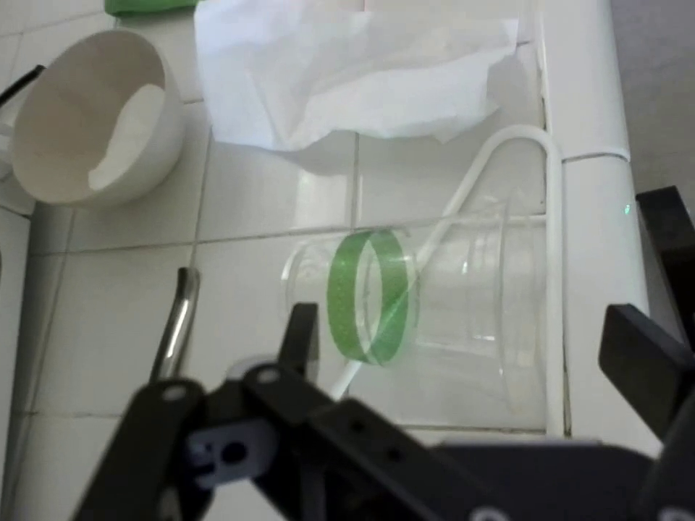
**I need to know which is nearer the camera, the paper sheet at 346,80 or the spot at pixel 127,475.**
Comparing the paper sheet at 346,80 and the spot at pixel 127,475, the smaller distance from the camera belongs to the spot at pixel 127,475.

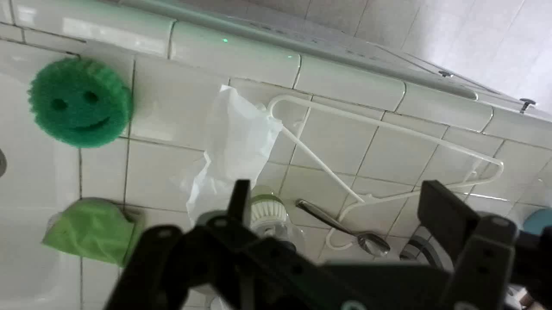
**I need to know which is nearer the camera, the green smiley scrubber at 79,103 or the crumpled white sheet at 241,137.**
Comparing the green smiley scrubber at 79,103 and the crumpled white sheet at 241,137, the smaller distance from the camera belongs to the green smiley scrubber.

